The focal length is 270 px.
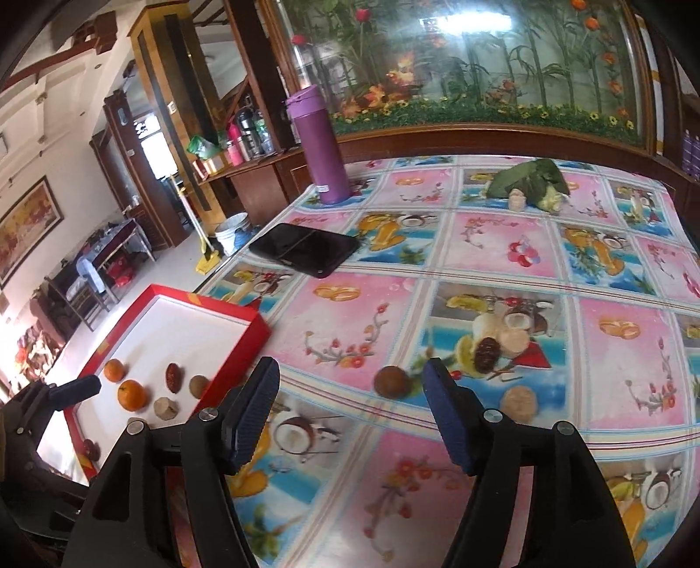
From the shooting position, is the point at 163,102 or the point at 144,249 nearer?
the point at 163,102

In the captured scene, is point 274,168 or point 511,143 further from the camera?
point 274,168

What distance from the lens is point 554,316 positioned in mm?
181

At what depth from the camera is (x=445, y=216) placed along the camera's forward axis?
34.5 centimetres

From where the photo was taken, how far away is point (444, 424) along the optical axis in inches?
3.38

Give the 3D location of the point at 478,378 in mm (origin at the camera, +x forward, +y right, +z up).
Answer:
(170, 94, -62)

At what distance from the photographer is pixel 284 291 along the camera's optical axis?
1.025 feet

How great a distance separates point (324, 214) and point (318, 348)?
0.936 ft

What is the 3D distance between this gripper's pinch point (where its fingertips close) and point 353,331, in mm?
109

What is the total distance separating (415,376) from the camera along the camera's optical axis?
0.188 metres

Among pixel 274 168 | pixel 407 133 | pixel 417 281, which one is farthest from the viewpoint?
pixel 274 168

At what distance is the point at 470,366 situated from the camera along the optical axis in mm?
179

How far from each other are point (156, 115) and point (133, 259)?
100.37 inches

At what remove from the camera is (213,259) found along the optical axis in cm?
220.8

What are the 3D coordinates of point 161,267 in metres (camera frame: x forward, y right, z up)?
(2.718, -2.277, 0.296)

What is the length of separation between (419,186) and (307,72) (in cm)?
123.3

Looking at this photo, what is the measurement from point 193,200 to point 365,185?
2.132m

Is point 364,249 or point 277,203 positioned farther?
point 277,203

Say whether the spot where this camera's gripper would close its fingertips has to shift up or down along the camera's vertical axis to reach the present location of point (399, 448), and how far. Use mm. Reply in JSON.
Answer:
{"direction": "down", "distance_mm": 64}

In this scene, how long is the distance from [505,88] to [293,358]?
4.316ft

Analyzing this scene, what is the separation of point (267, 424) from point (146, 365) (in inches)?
7.72

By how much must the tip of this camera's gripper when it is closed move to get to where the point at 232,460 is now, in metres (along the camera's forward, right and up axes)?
(-0.067, -0.035, -0.013)

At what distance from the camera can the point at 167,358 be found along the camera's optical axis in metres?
0.257

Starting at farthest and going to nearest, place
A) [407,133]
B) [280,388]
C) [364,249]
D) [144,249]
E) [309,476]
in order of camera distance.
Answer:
[144,249], [407,133], [364,249], [280,388], [309,476]

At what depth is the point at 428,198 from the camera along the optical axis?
15.83 inches

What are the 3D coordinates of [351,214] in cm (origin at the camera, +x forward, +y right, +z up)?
(42.0, 0.7, 12.4)

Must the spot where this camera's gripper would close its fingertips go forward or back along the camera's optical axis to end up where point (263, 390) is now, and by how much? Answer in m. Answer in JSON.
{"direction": "back", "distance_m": 0.032}
